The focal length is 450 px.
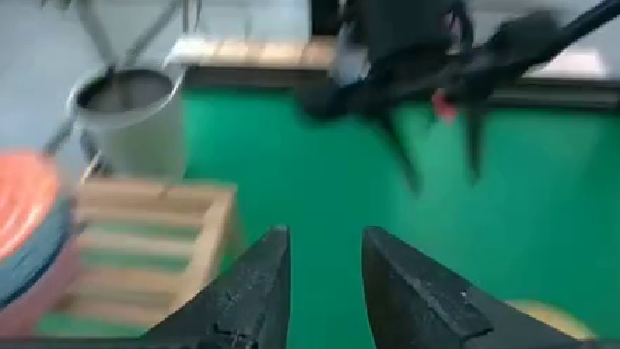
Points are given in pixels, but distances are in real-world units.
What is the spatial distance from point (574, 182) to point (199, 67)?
0.606m

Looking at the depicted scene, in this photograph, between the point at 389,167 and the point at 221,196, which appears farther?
the point at 389,167

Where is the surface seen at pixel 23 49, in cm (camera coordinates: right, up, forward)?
(-176.9, 76.7, 266.2)

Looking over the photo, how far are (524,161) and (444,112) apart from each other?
0.136m

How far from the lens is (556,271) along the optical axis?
49.8 cm

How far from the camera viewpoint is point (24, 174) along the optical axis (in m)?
0.268

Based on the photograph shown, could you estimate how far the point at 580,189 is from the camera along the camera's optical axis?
0.580 metres

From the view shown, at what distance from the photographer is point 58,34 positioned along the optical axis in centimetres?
279.2

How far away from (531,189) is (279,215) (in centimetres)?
31.7

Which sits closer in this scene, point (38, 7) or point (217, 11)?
point (217, 11)

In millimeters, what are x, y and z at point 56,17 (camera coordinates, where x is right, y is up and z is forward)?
(-1734, 1071, 2965)

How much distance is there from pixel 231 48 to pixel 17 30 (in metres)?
2.800

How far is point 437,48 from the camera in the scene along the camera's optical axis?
1.040 feet

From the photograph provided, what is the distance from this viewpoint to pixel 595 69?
0.745 meters

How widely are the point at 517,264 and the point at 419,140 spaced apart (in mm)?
220

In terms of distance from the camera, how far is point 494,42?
0.311 metres

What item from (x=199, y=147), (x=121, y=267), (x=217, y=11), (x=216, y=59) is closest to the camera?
(x=121, y=267)

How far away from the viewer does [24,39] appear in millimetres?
2750

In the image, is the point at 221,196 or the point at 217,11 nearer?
the point at 221,196

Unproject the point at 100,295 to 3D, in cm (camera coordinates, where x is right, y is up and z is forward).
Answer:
(-14.3, -8.2, 30.0)

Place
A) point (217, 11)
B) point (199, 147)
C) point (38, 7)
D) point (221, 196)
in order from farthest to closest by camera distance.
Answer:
point (38, 7) > point (217, 11) > point (199, 147) > point (221, 196)

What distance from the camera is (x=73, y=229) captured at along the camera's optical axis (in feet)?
0.913

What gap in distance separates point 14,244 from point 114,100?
355 millimetres
